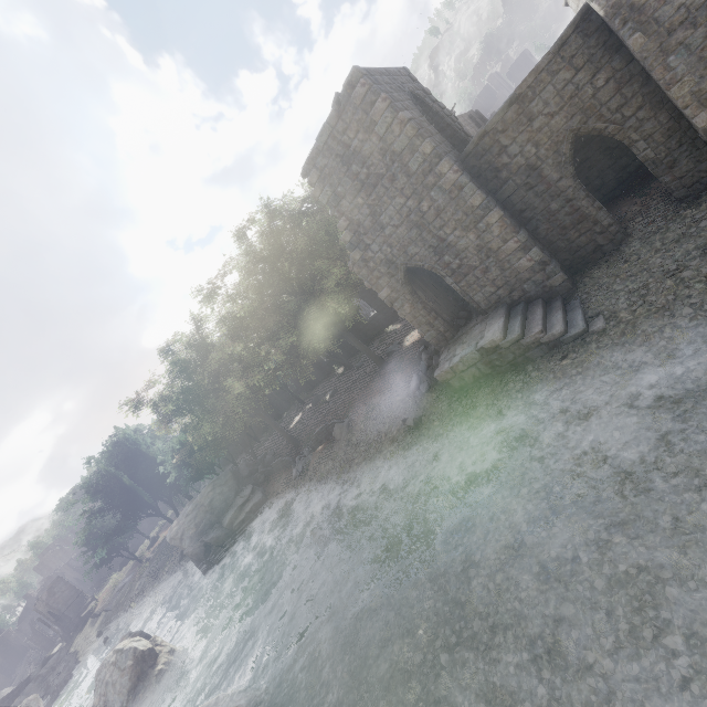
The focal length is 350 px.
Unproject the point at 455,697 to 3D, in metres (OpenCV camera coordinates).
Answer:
(2.20, 7.41, 7.62)

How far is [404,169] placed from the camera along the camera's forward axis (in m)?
12.9

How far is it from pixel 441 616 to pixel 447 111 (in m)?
19.1

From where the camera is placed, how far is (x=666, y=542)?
21.8ft

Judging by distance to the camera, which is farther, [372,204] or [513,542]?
[372,204]

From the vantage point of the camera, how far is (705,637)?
5.46 meters

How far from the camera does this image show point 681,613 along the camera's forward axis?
5.83 meters

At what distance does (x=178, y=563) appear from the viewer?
32062 mm

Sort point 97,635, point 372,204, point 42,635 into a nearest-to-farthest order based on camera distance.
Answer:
point 372,204
point 97,635
point 42,635

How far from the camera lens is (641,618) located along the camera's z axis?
618 centimetres

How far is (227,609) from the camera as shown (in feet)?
67.3

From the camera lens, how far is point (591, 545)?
24.9ft

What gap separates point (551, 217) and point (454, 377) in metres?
6.90

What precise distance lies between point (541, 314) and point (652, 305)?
10.2 feet

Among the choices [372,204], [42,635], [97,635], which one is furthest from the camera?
[42,635]

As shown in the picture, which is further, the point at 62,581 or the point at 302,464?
the point at 62,581

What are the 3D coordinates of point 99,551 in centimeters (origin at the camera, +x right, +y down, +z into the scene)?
(-2299, 1799, 3206)

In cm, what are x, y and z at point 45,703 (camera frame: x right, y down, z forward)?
(-3073, 3493, 3531)

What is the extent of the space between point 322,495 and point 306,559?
3273mm

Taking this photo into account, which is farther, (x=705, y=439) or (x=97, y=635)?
(x=97, y=635)

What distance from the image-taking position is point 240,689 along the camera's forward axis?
12.9 metres

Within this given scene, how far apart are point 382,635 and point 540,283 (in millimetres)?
12846

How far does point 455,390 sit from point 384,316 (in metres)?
19.5
